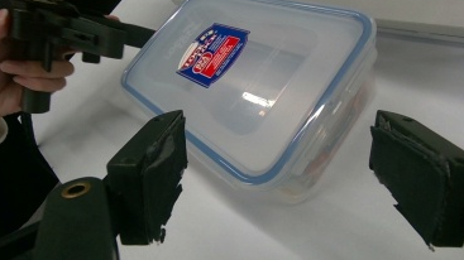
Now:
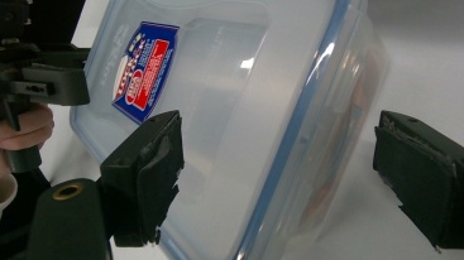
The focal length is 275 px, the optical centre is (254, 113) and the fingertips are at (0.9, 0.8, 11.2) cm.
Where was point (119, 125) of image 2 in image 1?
[182, 87]
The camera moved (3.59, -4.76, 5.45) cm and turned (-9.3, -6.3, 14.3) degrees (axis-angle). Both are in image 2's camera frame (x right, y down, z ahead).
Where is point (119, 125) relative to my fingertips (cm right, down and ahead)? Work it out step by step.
Match in image 1: (182, 87)
Lens distortion: small
With the camera's turn undone = (182, 87) rotated by (9.3, 6.3, -14.3) degrees = (202, 58)
Parallax in x = 202 - 119 = 83 px
Pixels from centre = 202 - 254 = -52 px
Depth = (focal length * move right - pixels from centre * move ahead) / parallax = (275 * 3.59 - (-52) * 5.45) / 83 = (987.25 - (-283.4)) / 83 = 1270.65 / 83 = 15.3 cm
Right of the camera = (x - centre x) * depth / focal length = (119 - 254) * 15.3 / 275 = -7.5 cm
Down from the camera = (y - centre y) * depth / focal length = (125 - 113) * 15.3 / 275 = 0.7 cm
From the fingertips = (right, down, depth) - fingertips = (-7.5, 0.7, 15.3) - (0.9, 0.8, 11.2) = (-8.4, -0.1, 4.1) cm
Between the fingers? no
